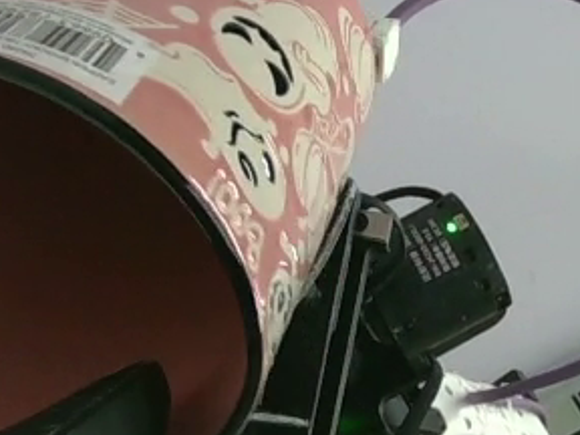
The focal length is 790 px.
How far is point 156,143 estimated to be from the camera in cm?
10.3

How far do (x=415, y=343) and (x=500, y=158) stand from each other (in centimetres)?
47.2

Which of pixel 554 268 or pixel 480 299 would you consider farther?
pixel 554 268

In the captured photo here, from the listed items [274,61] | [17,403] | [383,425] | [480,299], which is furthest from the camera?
[383,425]

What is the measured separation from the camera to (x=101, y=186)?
0.581ft

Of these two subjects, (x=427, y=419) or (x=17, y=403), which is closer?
(x=17, y=403)

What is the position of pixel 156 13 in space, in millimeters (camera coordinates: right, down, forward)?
(-20, -31, 125)

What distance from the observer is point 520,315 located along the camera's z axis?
2.644 feet

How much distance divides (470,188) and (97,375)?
0.636m

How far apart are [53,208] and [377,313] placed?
170mm

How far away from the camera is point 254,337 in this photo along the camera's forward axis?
117 millimetres

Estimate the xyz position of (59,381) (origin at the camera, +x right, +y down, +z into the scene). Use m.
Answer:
(-0.046, 0.034, 0.164)

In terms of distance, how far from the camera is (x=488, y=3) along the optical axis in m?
0.698

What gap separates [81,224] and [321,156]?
60 mm

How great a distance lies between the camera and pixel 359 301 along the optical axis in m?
0.254

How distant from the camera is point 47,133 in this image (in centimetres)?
17.0

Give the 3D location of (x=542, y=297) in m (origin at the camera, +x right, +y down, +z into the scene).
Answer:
(0.267, 0.084, 0.805)

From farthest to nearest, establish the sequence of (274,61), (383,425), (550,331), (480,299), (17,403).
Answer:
(550,331) → (383,425) → (480,299) → (17,403) → (274,61)

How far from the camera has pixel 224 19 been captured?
13.4 cm

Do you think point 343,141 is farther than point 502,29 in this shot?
No

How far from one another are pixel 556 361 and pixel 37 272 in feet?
2.505

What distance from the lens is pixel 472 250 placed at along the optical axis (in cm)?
31.3

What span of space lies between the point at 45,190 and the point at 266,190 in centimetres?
7.0
